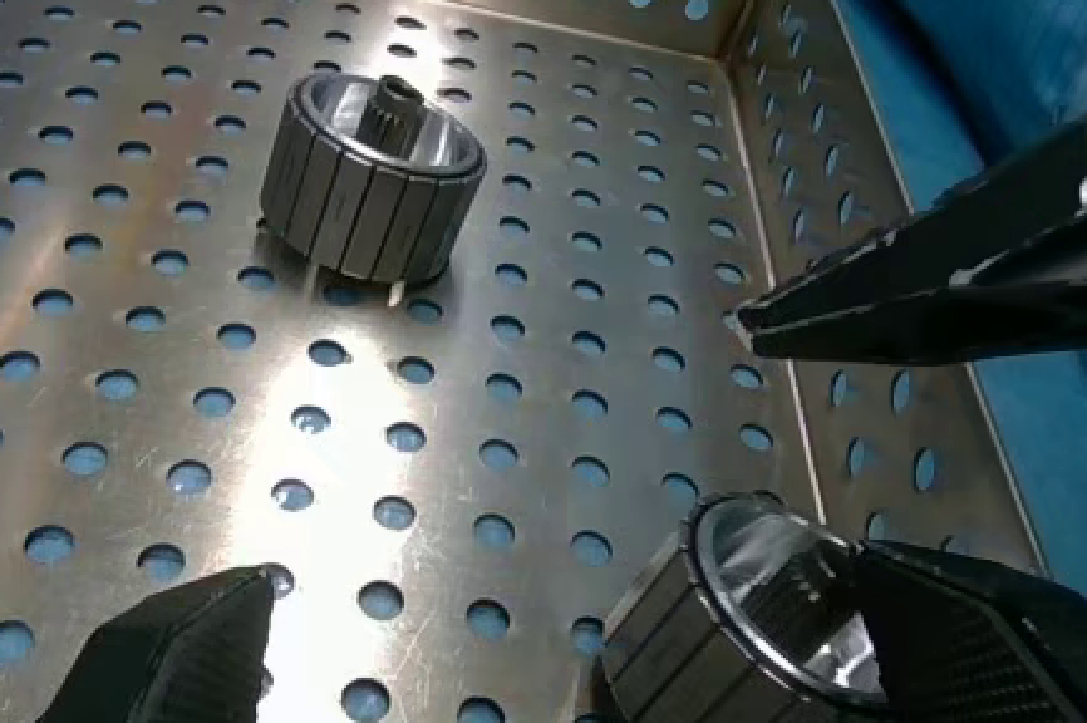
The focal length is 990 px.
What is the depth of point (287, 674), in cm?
14.1
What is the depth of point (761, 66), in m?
0.252
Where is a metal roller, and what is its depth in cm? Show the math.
Location: (375, 171)
Edges: (277, 139), (466, 214)
Size in the image = sqrt((466 - 277)^2 + (214 - 139)^2) = 203 px
True size: about 3.7 cm
Distance from the camera = focal length * true size / size in the image = 990 * 3.7 / 203 = 18.0 cm
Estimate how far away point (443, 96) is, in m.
0.249
